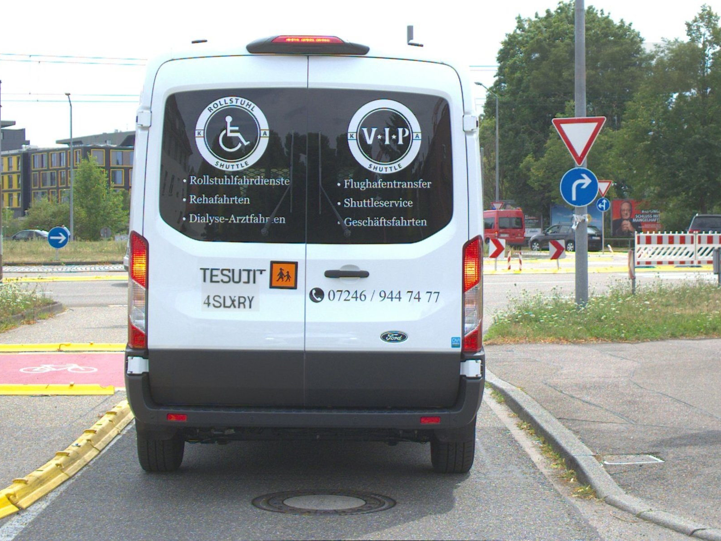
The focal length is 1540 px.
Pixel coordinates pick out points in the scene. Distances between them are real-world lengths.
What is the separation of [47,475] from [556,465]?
10.5ft

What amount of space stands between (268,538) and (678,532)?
2.01 meters

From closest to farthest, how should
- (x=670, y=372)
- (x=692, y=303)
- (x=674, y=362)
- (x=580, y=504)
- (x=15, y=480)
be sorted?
(x=580, y=504), (x=15, y=480), (x=670, y=372), (x=674, y=362), (x=692, y=303)

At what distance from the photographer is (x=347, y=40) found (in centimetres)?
807

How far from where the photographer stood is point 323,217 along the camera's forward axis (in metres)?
8.00

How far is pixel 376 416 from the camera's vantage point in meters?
7.95

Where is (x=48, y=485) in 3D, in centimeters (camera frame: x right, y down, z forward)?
(-173, 118, 855)

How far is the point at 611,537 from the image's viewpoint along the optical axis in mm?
7632

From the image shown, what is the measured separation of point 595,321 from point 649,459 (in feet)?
37.7

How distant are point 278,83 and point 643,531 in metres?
2.91

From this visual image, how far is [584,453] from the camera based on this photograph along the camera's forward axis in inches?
380

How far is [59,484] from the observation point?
28.2 ft

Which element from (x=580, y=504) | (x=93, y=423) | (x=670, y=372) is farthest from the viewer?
(x=670, y=372)

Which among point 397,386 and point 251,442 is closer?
point 397,386

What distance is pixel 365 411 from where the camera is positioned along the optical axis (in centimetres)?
799

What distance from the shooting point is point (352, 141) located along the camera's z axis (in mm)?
7966

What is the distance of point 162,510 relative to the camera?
818cm

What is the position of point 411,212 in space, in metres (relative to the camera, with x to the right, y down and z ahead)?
(0.27, -0.30, 8.04)

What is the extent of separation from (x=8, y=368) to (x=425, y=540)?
9135 millimetres

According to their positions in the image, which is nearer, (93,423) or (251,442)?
(251,442)

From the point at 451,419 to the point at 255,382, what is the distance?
3.44ft

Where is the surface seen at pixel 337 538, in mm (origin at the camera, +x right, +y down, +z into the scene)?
(-114, 1317, 7634)

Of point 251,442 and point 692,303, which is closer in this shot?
point 251,442
